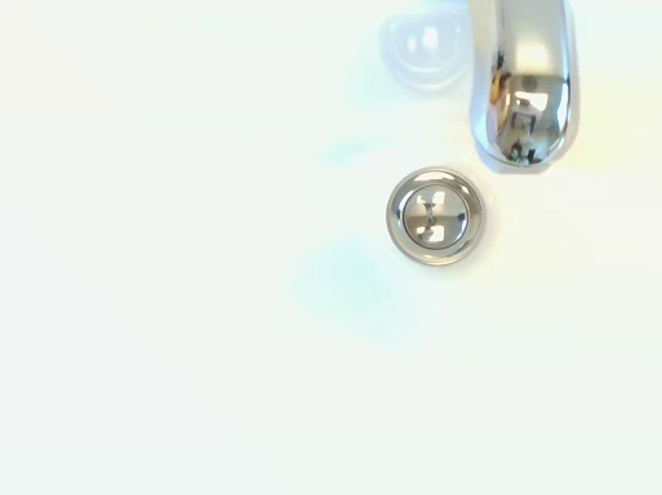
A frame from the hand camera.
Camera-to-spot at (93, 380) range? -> 47.4 cm
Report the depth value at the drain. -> 47.0 cm
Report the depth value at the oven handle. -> Oven handle not found
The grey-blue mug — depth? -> Grey-blue mug not found
